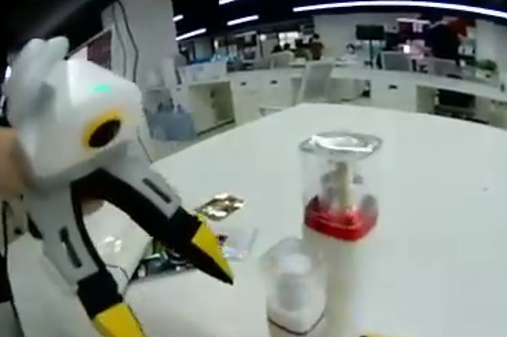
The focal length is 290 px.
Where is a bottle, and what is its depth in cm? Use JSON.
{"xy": [295, 300], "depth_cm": 14.1}
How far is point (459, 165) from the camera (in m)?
0.485
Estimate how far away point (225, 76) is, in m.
3.224
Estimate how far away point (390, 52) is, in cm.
320.7
